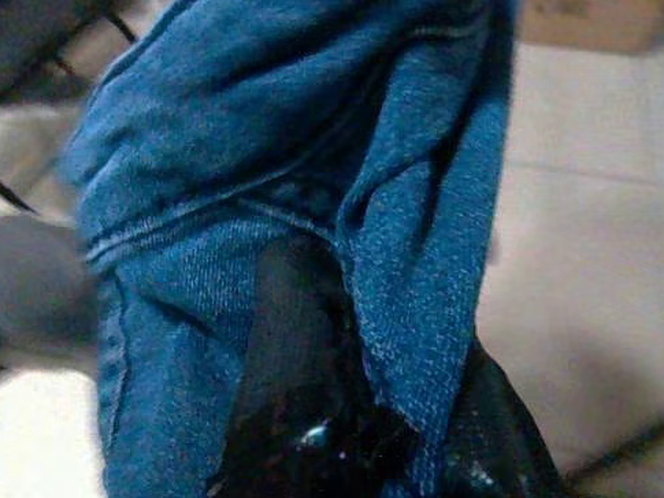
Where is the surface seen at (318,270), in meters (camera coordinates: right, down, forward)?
(-0.002, 0.003, 0.080)

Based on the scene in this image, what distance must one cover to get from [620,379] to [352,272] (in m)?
0.920

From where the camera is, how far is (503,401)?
6.5cm

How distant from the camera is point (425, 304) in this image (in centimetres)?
6.9

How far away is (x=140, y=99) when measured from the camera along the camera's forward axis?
0.362 feet

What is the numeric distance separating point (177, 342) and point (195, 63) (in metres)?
0.054

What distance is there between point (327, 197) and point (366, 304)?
39mm

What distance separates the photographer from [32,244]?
0.298 meters

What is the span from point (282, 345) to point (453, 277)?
2.4 centimetres

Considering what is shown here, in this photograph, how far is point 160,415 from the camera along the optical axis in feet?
0.329

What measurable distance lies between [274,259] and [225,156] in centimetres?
2.8

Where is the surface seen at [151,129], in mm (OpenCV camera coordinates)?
(-36, -24, 108)

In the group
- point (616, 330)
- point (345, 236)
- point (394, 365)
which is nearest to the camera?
point (394, 365)

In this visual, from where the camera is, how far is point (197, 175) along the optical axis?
0.350 feet

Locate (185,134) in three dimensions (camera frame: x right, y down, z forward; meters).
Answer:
(-0.029, -0.022, 0.105)

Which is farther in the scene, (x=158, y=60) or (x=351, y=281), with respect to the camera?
(x=158, y=60)

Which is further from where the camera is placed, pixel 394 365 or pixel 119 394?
pixel 119 394

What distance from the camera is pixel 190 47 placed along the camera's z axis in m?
0.103

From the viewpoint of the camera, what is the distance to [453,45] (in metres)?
0.095

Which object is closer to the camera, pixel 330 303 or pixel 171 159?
pixel 330 303

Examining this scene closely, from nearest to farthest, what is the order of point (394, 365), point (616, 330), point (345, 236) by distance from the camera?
1. point (394, 365)
2. point (345, 236)
3. point (616, 330)

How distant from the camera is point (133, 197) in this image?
0.370 ft
